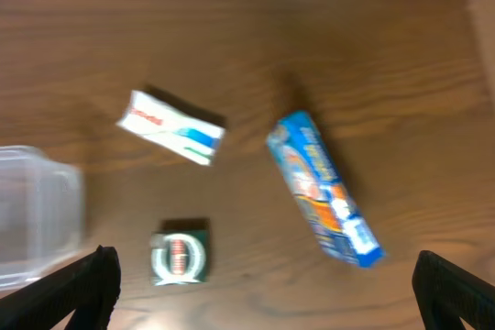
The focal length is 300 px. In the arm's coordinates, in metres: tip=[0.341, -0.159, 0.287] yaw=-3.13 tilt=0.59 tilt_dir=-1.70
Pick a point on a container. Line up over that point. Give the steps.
Container: pixel (28, 187)
Going straight down, the gripper lands at: (245, 225)
Offset right in the picture ≈ -0.271 m
Offset up in the picture ≈ 0.045 m
Picture right, in the arm's axes = (cos(yaw), sin(yaw)) = (cos(-3.13), sin(-3.13)) = (-1.000, -0.012)
Picture up, in the arm's axes = (-sin(yaw), cos(yaw)) = (0.012, -1.000)
Move = offset right × picture right + offset up × picture up = -0.271 × (-1.000, -0.012) + 0.045 × (0.012, -1.000) = (0.272, -0.042) m
Goal = tip + move = (0.341, -0.159) + (0.272, -0.042) = (0.613, -0.201) m
Length of the move = √(0.272² + (-0.042)²) = 0.275 m
Lined up to begin with (within 0.02 m)? 0.275 ≥ 0.02, so no
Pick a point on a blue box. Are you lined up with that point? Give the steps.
Blue box: pixel (346, 239)
Going straight down, the gripper lands at: (245, 225)
Offset right in the picture ≈ 0.100 m
Offset up in the picture ≈ -0.009 m
Picture right, in the arm's axes = (cos(yaw), sin(yaw)) = (cos(-3.13), sin(-3.13)) = (-1.000, -0.012)
Picture up, in the arm's axes = (-sin(yaw), cos(yaw)) = (0.012, -1.000)
Move = offset right × picture right + offset up × picture up = 0.100 × (-1.000, -0.012) + (-0.009) × (0.012, -1.000) = (-0.100, 0.008) m
Goal = tip + move = (0.341, -0.159) + (-0.100, 0.008) = (0.241, -0.151) m
Length of the move = √((-0.100)² + 0.008²) = 0.100 m
Lined up (within 0.02 m)? 0.100 ≥ 0.02, so no
